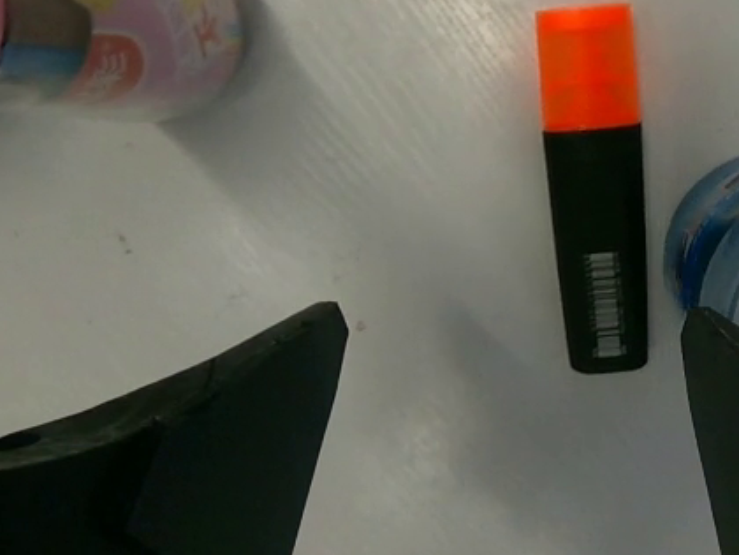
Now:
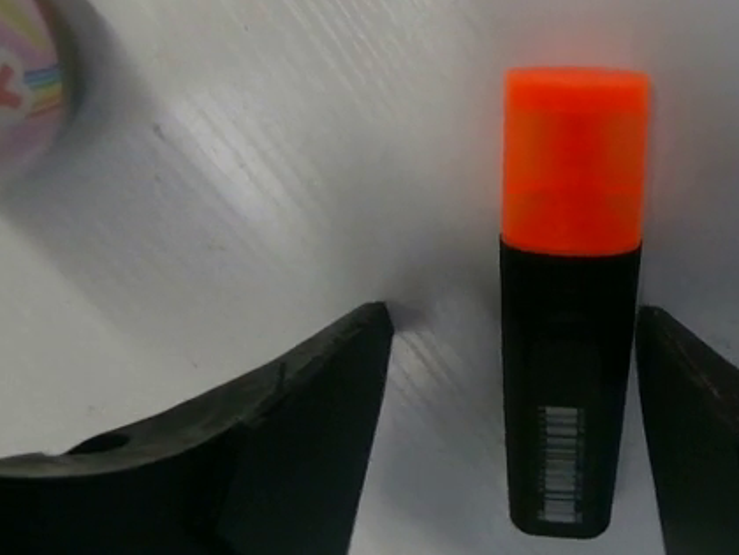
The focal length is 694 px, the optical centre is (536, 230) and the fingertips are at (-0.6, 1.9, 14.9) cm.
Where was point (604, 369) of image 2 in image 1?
[627, 208]
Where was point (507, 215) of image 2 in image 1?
[545, 110]
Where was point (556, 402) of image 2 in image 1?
[597, 249]
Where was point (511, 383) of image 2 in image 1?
[560, 241]
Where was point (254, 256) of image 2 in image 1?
[365, 162]
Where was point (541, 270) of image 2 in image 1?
[573, 143]
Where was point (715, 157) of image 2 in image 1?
[685, 63]
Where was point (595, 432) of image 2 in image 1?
[627, 264]
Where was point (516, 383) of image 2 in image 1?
[564, 241]
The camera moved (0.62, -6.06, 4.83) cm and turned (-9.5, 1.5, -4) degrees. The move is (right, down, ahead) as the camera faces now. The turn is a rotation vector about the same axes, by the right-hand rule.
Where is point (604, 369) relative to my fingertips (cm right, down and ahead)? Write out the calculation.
Same point in image 1: (627, 208)
Lens distortion: small
Corrected for the turn = (627, 208) rotated by (9.5, -1.5, 4) degrees = (615, 97)
Parallax in y = 97 - 369 = -272 px
Pixels from centre = 97 - 230 = -133 px
Depth = (focal length × move down - pixels from centre × move ahead) / parallax = (694 × (-6.06) - (-133) × 4.83) / (-272) = (-4205.64 - (-642.39)) / (-272) = -3563.25 / (-272) = 13.1 cm
Right of the camera = (x - centre x) × depth / focal length = (604 - 536) × 13.1 / 694 = 1.3 cm
Down from the camera = (y - centre y) × depth / focal length = (369 - 230) × 13.1 / 694 = 2.6 cm
From the fingertips = (right, down, depth) - fingertips = (1.3, 2.6, 13.1) - (-0.6, 1.9, 14.9) = (1.9, 0.7, -1.8) cm
Would closing now pinch that exact spot? yes
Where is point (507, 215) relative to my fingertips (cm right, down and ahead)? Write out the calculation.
Same point in image 1: (545, 110)
Lens distortion: small
Corrected for the turn = (545, 110) rotated by (9.5, -1.5, 4) degrees = (540, -13)
Parallax in y = -13 - 215 = -228 px
Pixels from centre = -13 - 230 = -243 px
Depth = (focal length × move down - pixels from centre × move ahead) / parallax = (694 × (-6.06) - (-243) × 4.83) / (-228) = (-4205.64 - (-1173.69)) / (-228) = -3031.95 / (-228) = 13.3 cm
Right of the camera = (x - centre x) × depth / focal length = (507 - 536) × 13.3 / 694 = -0.6 cm
Down from the camera = (y - centre y) × depth / focal length = (215 - 230) × 13.3 / 694 = -0.3 cm
From the fingertips = (right, down, depth) - fingertips = (-0.6, -0.3, 13.3) - (-0.6, 1.9, 14.9) = (0.0, -2.2, -1.6) cm
Would closing now pinch that exact spot? no
